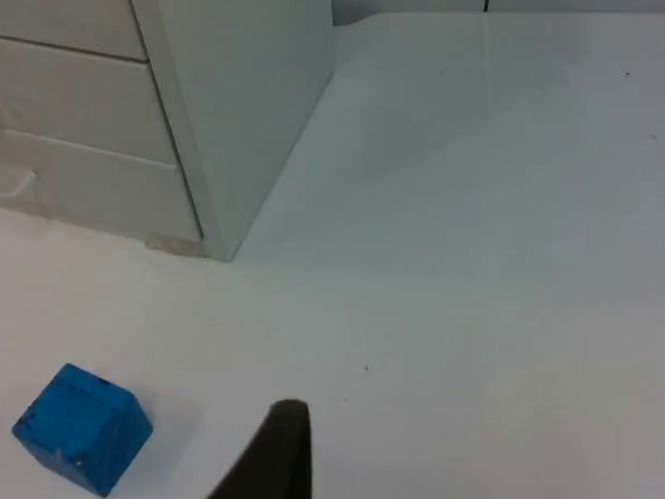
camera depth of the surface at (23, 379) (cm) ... 45.9
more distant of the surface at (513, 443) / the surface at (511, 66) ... surface at (511, 66)
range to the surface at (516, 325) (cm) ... 47.1
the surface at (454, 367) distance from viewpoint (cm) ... 45.0
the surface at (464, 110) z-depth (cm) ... 63.7
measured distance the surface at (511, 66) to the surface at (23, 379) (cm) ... 52.3
